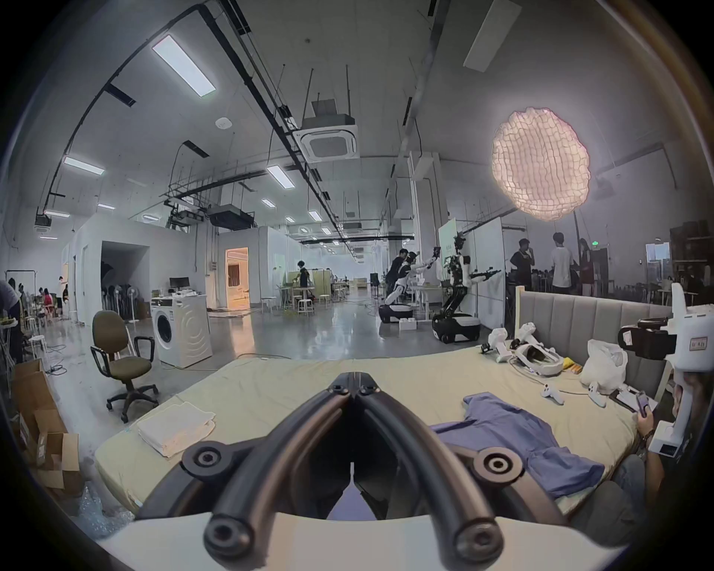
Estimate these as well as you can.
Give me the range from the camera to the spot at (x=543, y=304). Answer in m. Estimated at 0.95 m.
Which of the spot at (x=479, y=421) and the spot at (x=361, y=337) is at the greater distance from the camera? The spot at (x=361, y=337), by depth.
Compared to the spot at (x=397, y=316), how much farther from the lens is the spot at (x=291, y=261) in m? by 3.86 m
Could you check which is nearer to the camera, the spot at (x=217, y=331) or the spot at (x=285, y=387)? The spot at (x=285, y=387).
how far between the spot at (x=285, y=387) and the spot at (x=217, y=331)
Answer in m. About 3.97 m.
